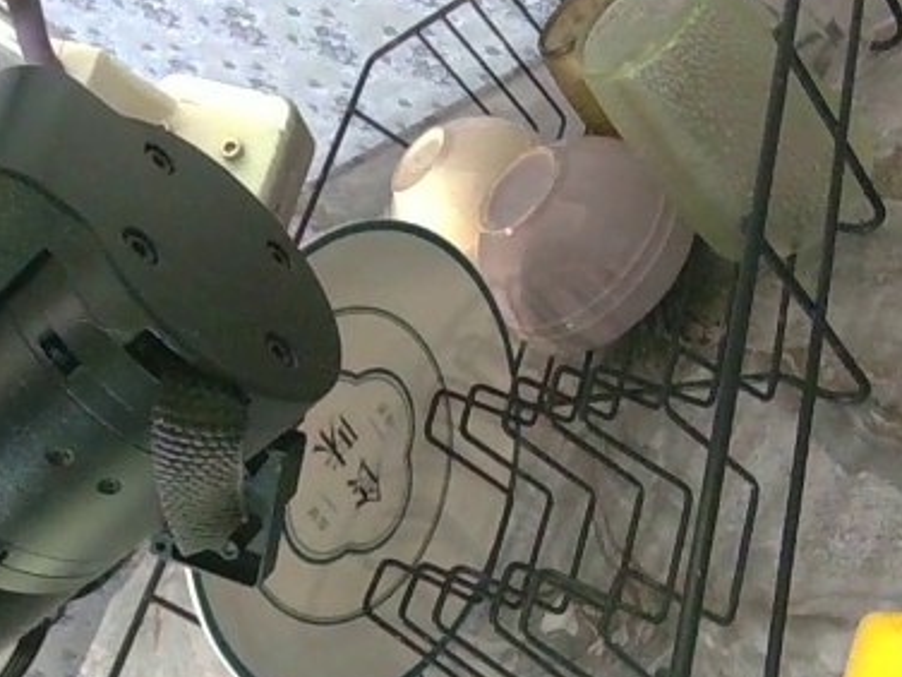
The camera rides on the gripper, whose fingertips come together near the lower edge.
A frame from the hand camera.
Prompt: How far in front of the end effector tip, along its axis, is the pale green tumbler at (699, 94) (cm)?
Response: It's 27.9 centimeters.

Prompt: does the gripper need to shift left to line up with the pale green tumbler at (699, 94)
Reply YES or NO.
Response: NO

